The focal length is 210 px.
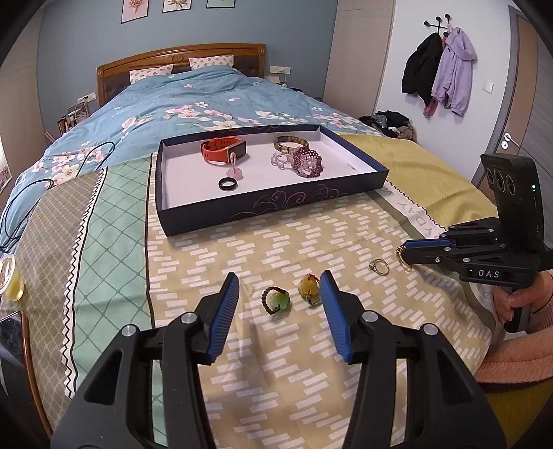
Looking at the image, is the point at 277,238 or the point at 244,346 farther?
the point at 277,238

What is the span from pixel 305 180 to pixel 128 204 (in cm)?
23.3

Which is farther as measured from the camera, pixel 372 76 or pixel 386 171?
pixel 372 76

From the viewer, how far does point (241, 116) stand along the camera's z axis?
0.78 meters

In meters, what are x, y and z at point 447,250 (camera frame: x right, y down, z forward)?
(0.156, 0.026, 0.150)

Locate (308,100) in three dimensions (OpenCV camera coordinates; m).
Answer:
(0.180, -0.754, 1.151)

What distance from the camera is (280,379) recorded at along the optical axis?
10.9 cm

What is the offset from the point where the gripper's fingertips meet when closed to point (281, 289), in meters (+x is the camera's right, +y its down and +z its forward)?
(0.002, 0.014, 0.018)

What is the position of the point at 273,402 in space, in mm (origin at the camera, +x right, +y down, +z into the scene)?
(-3, 110, 95)

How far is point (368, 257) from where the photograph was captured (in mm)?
195

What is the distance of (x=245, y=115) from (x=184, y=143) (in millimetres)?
595

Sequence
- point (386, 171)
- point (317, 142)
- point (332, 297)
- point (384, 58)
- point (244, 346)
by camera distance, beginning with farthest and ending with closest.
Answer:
1. point (384, 58)
2. point (317, 142)
3. point (386, 171)
4. point (244, 346)
5. point (332, 297)

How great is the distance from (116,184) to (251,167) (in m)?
0.20

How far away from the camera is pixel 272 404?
0.09 meters

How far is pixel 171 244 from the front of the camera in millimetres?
180

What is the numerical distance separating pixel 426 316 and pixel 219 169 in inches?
11.79

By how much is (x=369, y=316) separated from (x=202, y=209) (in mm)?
161

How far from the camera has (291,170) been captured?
0.976ft

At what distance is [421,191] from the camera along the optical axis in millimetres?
310

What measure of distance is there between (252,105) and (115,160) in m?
0.77

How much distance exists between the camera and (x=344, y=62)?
187.2 cm

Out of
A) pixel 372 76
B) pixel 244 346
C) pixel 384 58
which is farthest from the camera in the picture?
pixel 372 76

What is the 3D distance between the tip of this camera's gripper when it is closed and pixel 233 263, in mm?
59

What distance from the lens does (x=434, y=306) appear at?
0.15 meters

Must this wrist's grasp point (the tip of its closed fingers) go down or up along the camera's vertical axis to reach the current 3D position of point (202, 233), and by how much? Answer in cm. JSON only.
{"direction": "up", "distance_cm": 2.5}

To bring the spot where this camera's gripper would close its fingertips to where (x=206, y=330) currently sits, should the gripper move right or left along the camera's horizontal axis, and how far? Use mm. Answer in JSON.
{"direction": "left", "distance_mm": 28}
